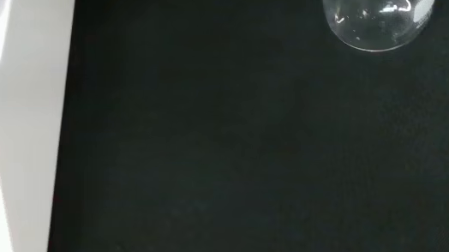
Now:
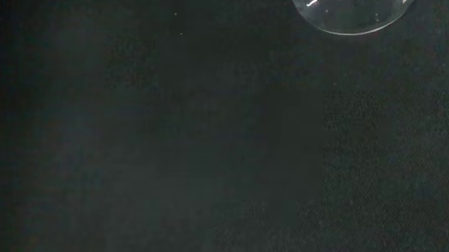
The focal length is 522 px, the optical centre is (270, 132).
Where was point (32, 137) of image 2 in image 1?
[110, 119]
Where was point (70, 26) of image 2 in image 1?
[142, 31]
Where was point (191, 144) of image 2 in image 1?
[240, 131]
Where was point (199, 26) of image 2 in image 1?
[248, 36]
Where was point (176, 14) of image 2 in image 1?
[229, 25]
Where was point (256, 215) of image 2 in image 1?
[291, 188]
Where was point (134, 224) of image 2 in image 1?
[193, 190]
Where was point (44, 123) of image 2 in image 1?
[119, 108]
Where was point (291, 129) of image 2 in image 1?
[321, 123]
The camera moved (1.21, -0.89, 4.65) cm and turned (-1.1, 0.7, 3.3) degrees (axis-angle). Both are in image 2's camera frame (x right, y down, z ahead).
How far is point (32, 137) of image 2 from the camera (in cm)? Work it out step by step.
Match in image 1: (110, 119)
Lens distortion: small
Without the rotation = (110, 119) rotated by (1.1, -0.7, -3.3) degrees = (102, 118)
Shift in x = 102 − 32 = 70 px
Pixels from centre = 102 − 270 = -168 px
Depth = (focal length × move right − pixels from centre × move ahead) / shift = (522 × 1.21 − (-168) × 4.65) / 70 = (631.62 − (-781.2)) / 70 = 1412.82 / 70 = 20.2 cm
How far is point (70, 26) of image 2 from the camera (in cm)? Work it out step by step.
Match in image 1: (142, 31)
Lens distortion: small
Without the rotation = (142, 31) rotated by (1.1, -0.7, -3.3) degrees = (129, 28)
Shift in x = 129 − 70 = 59 px
Pixels from centre = 129 − 270 = -141 px
Depth = (focal length × move right − pixels from centre × move ahead) / shift = (522 × 1.21 − (-141) × 4.65) / 59 = (631.62 − (-655.65)) / 59 = 1287.27 / 59 = 21.8 cm
